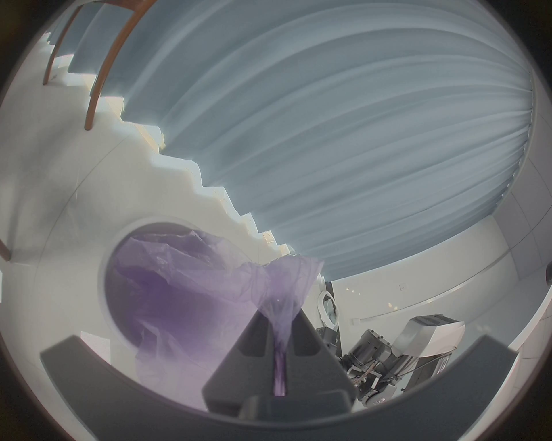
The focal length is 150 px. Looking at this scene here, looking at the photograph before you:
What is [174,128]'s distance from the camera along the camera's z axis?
14.10 inches

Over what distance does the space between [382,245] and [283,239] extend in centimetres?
84.7

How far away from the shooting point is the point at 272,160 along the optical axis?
1.838 feet

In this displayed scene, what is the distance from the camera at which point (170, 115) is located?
37.8 cm

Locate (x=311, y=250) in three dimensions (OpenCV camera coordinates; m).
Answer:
(0.264, 0.225, 1.077)

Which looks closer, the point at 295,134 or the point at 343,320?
the point at 295,134

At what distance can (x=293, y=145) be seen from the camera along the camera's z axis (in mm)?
502

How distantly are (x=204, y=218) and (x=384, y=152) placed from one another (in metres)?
0.751

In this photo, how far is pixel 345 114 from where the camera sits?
0.351 metres

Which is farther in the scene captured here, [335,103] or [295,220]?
[295,220]

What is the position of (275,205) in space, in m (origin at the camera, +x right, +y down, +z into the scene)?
(0.001, -0.075, 0.732)

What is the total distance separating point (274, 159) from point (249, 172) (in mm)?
119

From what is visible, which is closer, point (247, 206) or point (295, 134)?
point (295, 134)

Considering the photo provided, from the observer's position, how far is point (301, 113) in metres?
0.389

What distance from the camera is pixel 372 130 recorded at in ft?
1.375

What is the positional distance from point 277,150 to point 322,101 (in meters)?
0.221

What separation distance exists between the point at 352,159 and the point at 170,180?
682 mm

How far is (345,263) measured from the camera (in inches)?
53.16

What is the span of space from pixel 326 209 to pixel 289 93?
50.4cm

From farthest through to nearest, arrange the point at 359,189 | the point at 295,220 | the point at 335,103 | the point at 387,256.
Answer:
the point at 387,256 > the point at 295,220 > the point at 359,189 > the point at 335,103

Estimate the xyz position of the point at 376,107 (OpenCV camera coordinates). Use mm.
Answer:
(339, -380, 363)

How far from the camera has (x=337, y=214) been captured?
79.5 centimetres

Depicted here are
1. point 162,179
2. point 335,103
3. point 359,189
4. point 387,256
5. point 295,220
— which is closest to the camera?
point 335,103
